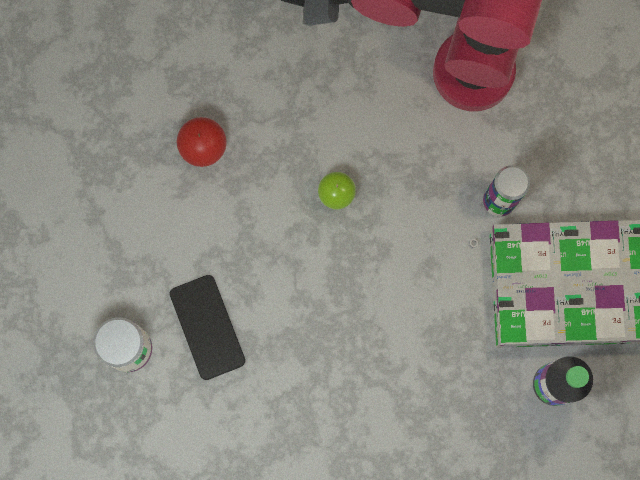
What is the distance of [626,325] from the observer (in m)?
1.849

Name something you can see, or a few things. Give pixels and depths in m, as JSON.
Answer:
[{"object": "phone", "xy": [207, 327], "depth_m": 1.891}, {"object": "can", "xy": [506, 190], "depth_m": 1.803}]

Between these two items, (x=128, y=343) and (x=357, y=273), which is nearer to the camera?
(x=128, y=343)

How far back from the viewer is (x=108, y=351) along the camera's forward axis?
178.2cm

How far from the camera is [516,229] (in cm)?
187.5

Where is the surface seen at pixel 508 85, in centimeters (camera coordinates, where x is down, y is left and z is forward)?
(-24.7, -30.2, 193.6)

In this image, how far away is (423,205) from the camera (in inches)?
76.20

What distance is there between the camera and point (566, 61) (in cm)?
198.0

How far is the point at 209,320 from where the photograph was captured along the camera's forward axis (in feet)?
6.210

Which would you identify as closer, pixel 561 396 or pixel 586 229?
pixel 561 396

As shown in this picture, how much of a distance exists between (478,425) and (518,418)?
2.49 inches

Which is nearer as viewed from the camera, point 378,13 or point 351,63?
point 378,13

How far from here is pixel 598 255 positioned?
186.8cm

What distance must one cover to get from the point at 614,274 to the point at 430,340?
0.987 ft

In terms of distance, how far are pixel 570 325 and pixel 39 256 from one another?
2.745 ft

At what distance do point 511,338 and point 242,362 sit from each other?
0.416 metres

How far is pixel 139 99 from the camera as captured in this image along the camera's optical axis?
6.447ft

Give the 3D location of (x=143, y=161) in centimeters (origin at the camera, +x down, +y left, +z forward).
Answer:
(-12.6, 28.4, 194.7)
